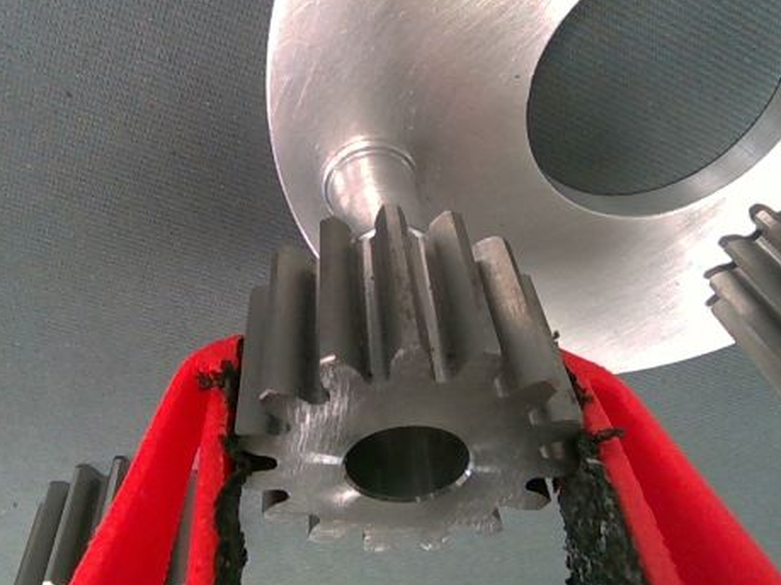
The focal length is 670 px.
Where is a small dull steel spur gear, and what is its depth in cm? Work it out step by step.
Location: (409, 400)
Endpoints: (236, 420), (552, 337)
Span in pixels = sqrt((552 - 236)^2 + (420 - 337)^2) = 327 px
Physical span: about 3.8 cm
Depth = focal length * physical span / span in pixels = 670 * 3.8 / 327 = 7.8 cm
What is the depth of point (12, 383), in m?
0.150
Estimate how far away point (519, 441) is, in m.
0.077
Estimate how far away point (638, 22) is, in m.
0.115
